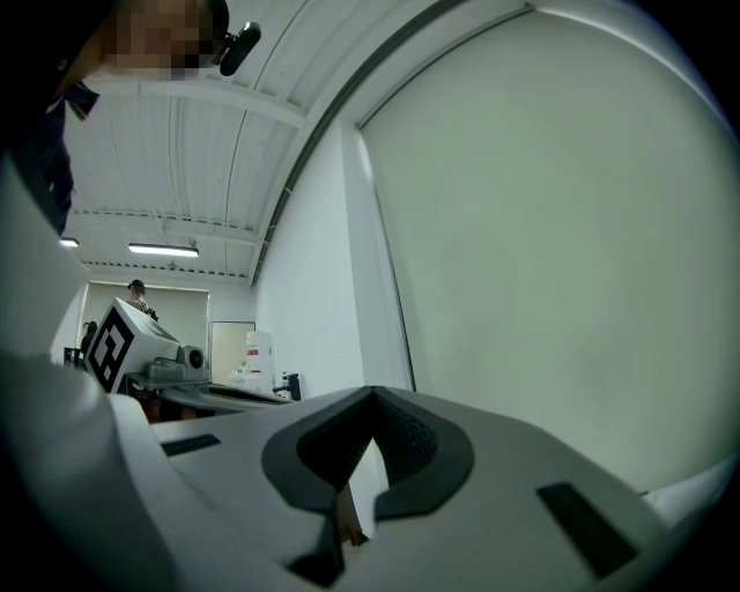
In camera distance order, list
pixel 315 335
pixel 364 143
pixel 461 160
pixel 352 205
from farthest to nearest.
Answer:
pixel 364 143, pixel 315 335, pixel 352 205, pixel 461 160

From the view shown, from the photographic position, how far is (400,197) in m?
0.713

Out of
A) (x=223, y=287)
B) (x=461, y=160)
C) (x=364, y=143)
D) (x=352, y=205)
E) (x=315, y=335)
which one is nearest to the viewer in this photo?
(x=461, y=160)

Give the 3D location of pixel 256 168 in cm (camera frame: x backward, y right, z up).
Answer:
(-149.2, -132.1, 145.1)

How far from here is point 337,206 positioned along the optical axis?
751 millimetres

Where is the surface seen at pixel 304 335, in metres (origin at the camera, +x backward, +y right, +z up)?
(-0.924, -0.379, -0.226)

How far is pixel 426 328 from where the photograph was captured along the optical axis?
0.587 metres

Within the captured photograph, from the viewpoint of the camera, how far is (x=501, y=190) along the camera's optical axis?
398 millimetres

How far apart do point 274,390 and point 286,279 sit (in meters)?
0.904

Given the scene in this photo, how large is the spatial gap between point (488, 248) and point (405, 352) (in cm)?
46.0

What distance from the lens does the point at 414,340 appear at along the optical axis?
2.044ft

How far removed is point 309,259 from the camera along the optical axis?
0.963 m

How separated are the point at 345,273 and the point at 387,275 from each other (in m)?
0.186

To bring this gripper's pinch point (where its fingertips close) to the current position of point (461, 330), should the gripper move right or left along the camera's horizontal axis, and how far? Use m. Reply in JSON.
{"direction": "right", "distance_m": 0.279}

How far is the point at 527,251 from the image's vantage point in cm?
35.3

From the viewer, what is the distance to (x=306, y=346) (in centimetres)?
88.6

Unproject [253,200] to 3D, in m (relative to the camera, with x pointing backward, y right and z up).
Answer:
(-1.929, -1.619, 1.299)

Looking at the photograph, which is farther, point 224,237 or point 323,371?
point 224,237

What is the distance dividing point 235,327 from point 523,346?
4.708m

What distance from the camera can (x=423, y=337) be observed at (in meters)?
0.592

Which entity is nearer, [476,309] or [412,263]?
[476,309]

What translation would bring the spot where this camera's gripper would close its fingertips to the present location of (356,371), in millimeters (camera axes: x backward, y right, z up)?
(-427, -43, -193)

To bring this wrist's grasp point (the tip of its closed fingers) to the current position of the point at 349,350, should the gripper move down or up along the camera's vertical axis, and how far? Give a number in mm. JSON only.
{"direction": "down", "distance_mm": 135}

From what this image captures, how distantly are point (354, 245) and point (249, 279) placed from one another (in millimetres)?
4438

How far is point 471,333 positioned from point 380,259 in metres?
0.445

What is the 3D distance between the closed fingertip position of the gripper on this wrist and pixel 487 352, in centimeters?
47.0

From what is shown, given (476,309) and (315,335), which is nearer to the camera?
(476,309)
